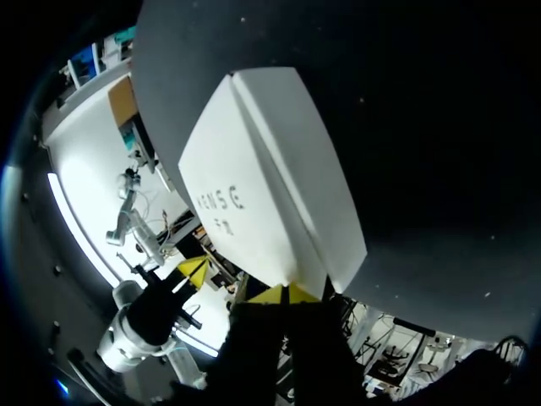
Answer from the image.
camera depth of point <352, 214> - 10.6 cm
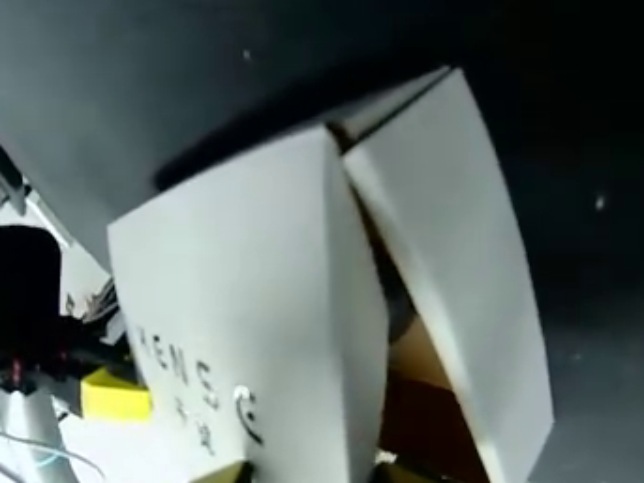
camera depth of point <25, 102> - 27.0 cm
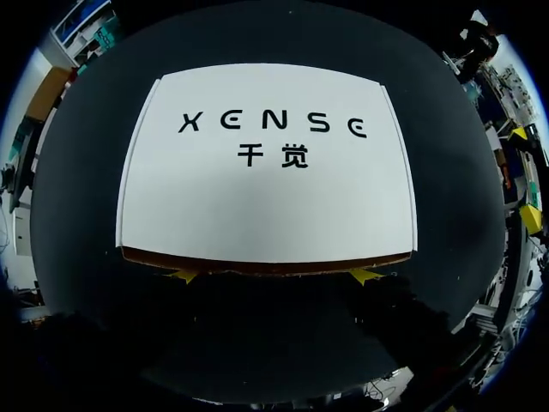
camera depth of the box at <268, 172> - 8.3 cm
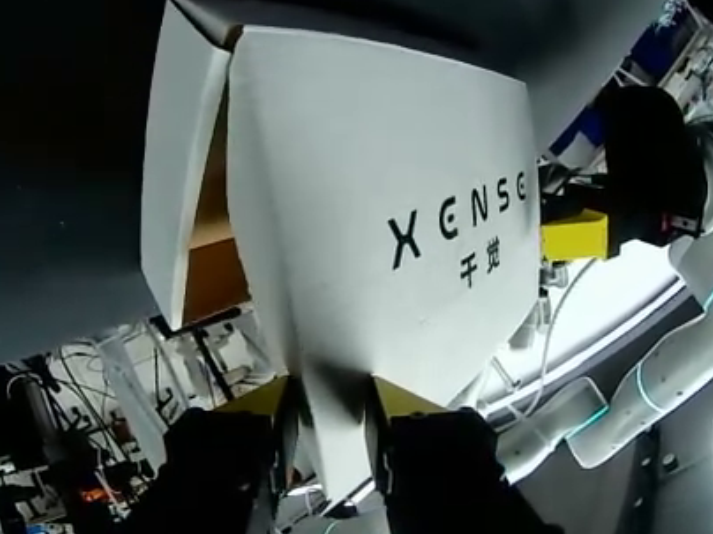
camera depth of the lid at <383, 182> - 11.7 cm
